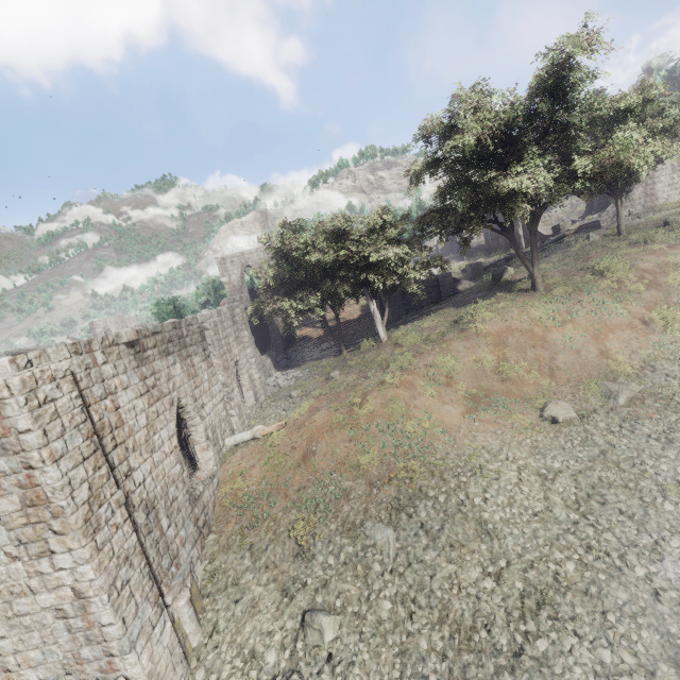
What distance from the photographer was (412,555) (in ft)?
31.5

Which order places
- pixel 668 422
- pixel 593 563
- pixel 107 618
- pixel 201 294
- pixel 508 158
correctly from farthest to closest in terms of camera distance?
pixel 201 294
pixel 508 158
pixel 668 422
pixel 593 563
pixel 107 618

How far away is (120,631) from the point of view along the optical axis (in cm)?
703

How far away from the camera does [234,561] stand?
35.3ft

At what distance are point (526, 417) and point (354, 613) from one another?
9.57 meters

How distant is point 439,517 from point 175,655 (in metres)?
7.69

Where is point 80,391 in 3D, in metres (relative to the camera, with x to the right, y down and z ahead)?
(-6.11, 1.21, 8.00)

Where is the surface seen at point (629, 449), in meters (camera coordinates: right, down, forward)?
(9.79, 3.72, 11.50)

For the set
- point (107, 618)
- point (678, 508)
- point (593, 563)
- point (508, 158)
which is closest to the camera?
point (107, 618)

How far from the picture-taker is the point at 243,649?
8719 millimetres

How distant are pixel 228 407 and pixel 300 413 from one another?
3514mm

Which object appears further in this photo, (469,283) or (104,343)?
(469,283)

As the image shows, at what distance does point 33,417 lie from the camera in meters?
6.42

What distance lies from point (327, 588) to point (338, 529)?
1.62 metres

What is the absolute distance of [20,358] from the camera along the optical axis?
680cm

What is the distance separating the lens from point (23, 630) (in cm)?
730

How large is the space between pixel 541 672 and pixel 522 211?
18088mm

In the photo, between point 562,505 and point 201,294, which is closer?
point 562,505

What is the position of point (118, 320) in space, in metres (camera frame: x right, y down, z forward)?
(-44.63, -3.96, 68.50)

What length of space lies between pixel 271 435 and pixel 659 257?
22837mm

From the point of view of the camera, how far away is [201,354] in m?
15.0

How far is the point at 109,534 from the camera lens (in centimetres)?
739

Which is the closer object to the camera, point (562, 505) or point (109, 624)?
point (109, 624)
